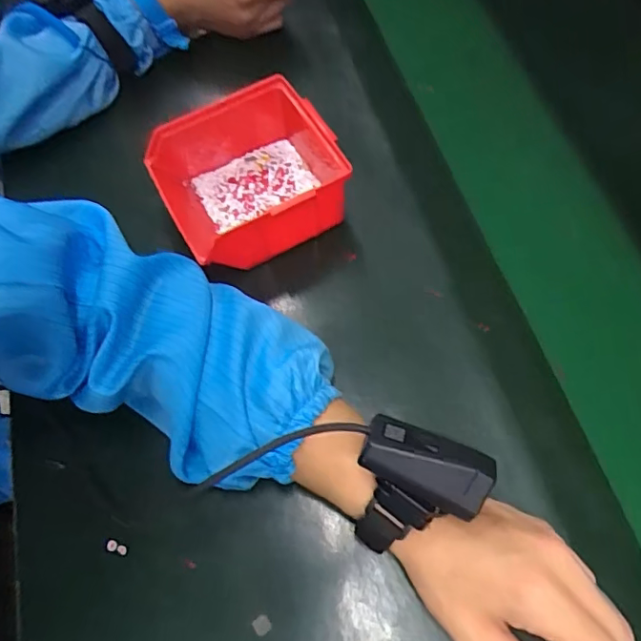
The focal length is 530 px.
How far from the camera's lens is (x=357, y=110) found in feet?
1.65

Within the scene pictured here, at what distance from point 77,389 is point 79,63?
323 mm

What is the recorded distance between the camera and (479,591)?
0.28 meters

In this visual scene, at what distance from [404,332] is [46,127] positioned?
0.38 meters

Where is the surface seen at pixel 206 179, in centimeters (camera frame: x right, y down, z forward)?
(-10.1, -12.5, 47.2)

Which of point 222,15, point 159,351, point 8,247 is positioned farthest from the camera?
point 222,15

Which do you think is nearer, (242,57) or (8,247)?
(8,247)

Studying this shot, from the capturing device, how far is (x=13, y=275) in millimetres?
276

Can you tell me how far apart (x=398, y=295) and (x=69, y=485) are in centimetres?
27.9

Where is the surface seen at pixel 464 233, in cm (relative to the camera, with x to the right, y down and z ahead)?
(11.6, -7.0, 42.9)

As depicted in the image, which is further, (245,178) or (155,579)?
(245,178)

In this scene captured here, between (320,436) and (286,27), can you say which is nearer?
(320,436)

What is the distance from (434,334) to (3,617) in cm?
38.5

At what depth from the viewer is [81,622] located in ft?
1.12

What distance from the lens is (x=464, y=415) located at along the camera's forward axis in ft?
1.27

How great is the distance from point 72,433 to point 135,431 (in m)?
0.05

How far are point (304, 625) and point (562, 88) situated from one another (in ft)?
2.95

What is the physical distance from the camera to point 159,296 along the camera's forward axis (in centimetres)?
33.4

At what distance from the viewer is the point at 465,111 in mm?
1154

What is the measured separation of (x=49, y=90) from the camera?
0.48 meters

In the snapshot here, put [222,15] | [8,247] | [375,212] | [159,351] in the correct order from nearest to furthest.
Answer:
1. [8,247]
2. [159,351]
3. [375,212]
4. [222,15]

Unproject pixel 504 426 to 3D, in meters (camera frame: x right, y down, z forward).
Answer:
(0.132, 0.076, 0.383)

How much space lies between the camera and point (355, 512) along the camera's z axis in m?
0.32
